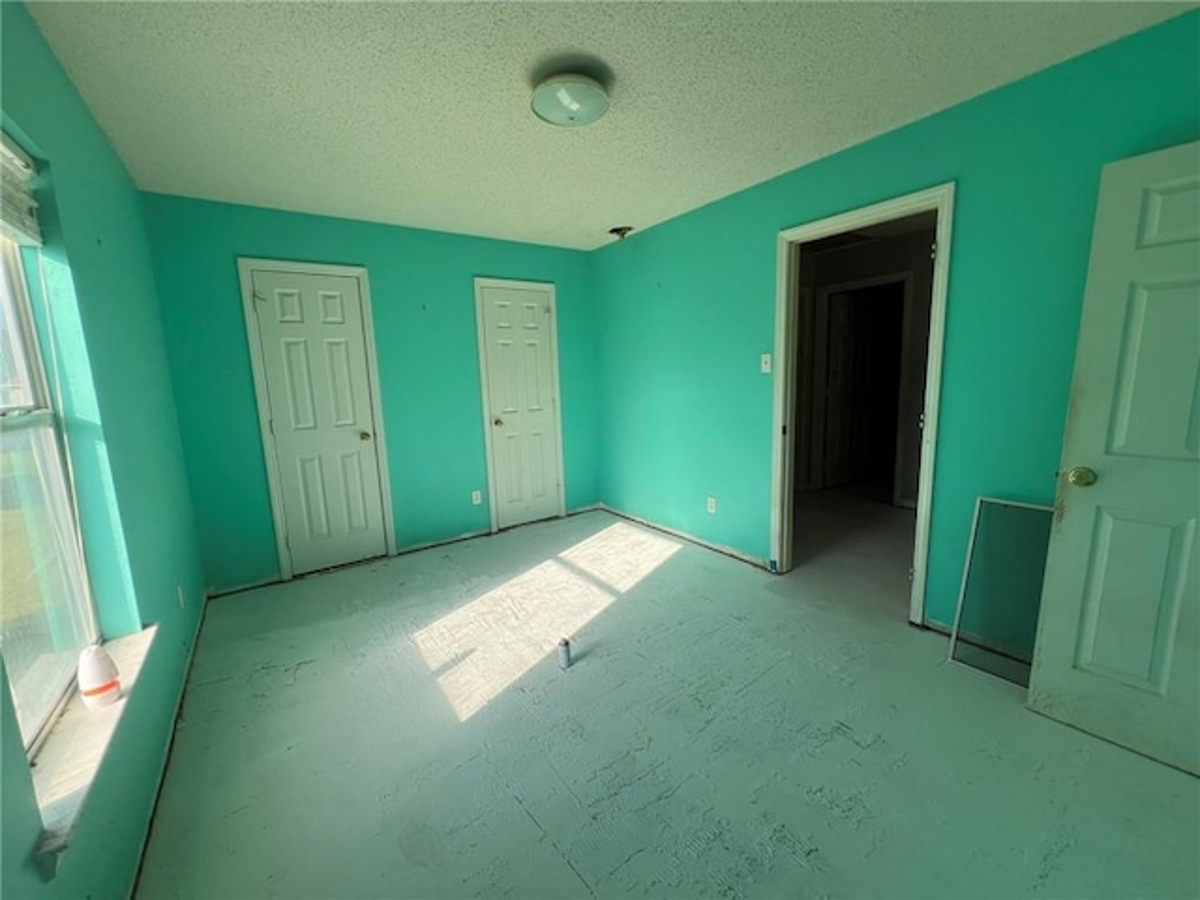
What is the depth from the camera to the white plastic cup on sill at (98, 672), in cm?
135.4
